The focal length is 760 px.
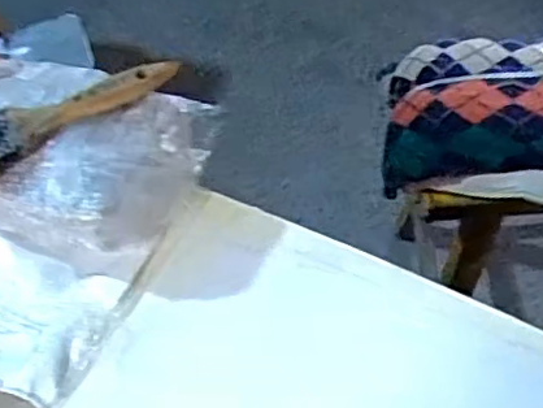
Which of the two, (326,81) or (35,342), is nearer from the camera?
(35,342)

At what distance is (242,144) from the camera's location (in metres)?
1.287

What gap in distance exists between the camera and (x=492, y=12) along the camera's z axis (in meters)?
1.478

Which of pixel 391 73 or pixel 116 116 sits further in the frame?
pixel 391 73

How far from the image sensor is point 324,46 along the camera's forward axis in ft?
4.685

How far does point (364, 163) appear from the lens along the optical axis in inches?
49.66

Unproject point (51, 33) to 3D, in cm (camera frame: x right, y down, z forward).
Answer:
(-18.5, -14.4, 64.3)

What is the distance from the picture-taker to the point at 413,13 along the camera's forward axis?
1.484m

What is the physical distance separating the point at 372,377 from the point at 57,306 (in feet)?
0.702

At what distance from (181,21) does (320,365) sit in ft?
4.213

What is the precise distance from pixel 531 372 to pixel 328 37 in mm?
1079

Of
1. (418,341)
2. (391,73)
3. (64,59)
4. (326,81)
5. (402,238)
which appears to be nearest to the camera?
(418,341)

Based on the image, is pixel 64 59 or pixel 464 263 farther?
pixel 464 263

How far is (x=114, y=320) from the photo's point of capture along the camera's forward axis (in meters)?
0.508

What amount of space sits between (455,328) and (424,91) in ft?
1.257

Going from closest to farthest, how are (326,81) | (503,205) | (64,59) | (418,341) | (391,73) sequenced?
(418,341) → (64,59) → (503,205) → (391,73) → (326,81)

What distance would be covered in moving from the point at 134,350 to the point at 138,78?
180mm

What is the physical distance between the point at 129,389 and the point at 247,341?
3.13 inches

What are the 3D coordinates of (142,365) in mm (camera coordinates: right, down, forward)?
(-82, 103, 492)

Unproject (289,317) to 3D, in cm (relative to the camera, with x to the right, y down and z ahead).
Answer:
(1.2, 7.5, 50.3)

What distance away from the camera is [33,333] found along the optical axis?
0.511 meters

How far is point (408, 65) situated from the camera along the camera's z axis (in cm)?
83.3

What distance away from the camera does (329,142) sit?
1.285m
